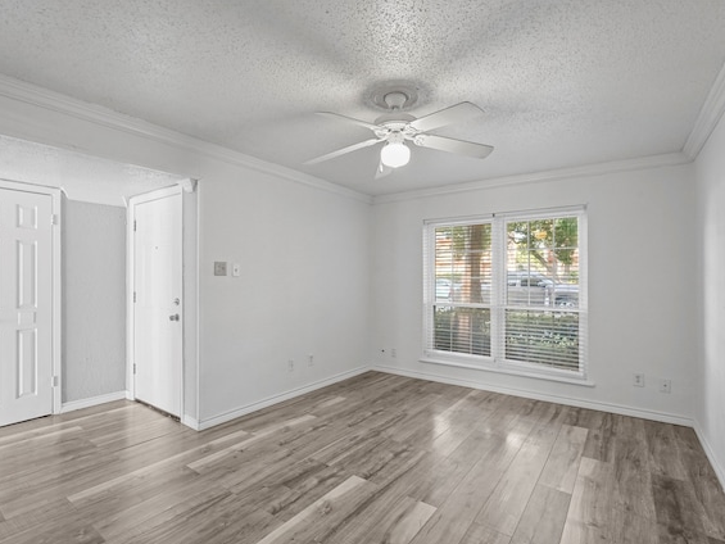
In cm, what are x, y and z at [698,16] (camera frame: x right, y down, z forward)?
(148, -112, 173)

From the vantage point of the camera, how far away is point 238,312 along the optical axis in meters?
3.70

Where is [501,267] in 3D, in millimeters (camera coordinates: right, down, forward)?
(1642, -52, 4614)

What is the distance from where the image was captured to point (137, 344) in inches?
162

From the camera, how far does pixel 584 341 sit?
4094 mm

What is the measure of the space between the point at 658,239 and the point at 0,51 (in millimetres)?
5062

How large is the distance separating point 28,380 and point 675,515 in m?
5.07

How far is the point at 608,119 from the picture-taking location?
2.86 m

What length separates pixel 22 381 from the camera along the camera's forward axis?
3.49 metres

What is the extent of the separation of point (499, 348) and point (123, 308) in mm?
4323

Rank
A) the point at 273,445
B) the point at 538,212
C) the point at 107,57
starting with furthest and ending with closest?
the point at 538,212 > the point at 273,445 > the point at 107,57

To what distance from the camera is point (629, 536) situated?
2.03m

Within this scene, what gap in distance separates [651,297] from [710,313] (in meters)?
0.75

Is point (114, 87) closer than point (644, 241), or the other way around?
point (114, 87)

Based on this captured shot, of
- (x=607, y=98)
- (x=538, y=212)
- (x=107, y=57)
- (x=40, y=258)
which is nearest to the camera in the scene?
(x=107, y=57)

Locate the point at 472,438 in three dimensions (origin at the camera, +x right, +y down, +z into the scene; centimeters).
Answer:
(92, 138, 323)

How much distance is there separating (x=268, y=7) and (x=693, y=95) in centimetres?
262

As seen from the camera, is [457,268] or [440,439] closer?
[440,439]

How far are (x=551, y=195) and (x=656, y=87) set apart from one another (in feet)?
6.22

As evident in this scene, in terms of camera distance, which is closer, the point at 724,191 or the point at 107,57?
the point at 107,57

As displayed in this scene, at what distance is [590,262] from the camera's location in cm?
404

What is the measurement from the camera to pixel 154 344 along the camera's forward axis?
3891mm

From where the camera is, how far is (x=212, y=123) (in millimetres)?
2954
